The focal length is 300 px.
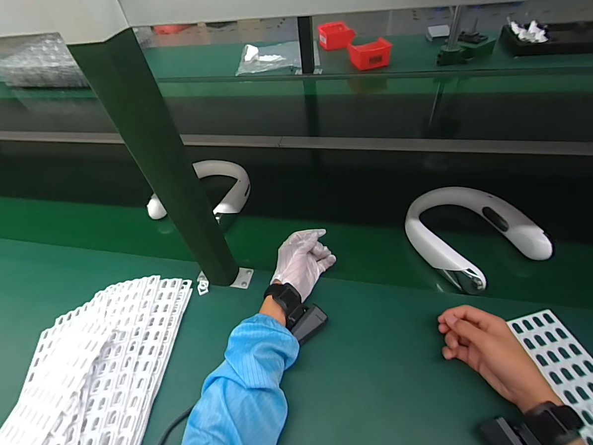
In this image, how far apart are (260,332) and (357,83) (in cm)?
106.9

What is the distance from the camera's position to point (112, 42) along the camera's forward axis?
260 millimetres

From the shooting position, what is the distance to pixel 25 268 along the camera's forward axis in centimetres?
64.4

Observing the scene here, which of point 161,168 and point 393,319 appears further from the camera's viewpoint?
point 393,319

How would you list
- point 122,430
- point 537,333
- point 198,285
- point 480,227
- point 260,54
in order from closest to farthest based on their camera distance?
point 122,430 < point 537,333 < point 198,285 < point 480,227 < point 260,54

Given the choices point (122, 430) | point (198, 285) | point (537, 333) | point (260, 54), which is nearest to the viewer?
point (122, 430)

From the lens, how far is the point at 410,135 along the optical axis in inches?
53.28

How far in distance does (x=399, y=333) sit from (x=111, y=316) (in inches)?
18.12

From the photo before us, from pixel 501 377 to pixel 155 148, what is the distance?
48.7cm

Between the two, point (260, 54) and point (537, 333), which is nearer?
point (537, 333)

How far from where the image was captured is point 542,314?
450 mm

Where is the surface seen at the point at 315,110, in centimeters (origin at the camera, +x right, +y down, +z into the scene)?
(7.7, -46.4, 124.1)

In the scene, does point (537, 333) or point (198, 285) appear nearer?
point (537, 333)

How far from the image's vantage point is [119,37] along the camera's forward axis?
0.266m

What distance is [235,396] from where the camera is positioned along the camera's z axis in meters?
0.363

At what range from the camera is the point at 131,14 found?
0.885 feet

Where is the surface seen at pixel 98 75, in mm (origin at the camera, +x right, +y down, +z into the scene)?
(-181, -135, 275)

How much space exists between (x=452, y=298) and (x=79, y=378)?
564mm

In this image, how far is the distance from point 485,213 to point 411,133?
859 millimetres

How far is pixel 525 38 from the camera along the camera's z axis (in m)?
1.156

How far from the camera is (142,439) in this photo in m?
0.399

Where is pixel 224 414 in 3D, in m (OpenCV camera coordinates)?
(-0.081, 0.218, 0.341)

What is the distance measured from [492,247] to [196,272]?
58.2 centimetres
